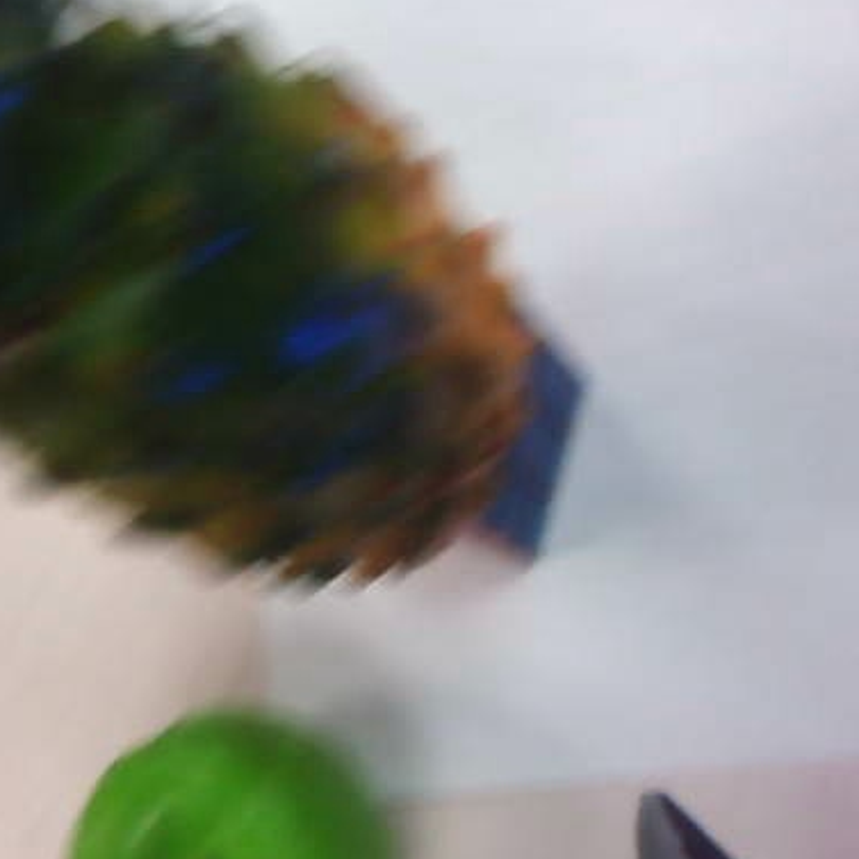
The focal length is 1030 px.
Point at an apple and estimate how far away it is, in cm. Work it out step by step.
Pixel: (233, 835)
Opposite edges: (76, 823), (388, 823)
Size in pixels = 388 - 76 = 312 px
Real size ≈ 7.6 cm
Depth = focal length · real size / size in pixels = 1030 · 7.6 / 312 = 25.1 cm
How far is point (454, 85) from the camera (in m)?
0.354
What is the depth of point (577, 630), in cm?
27.8
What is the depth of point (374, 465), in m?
0.176
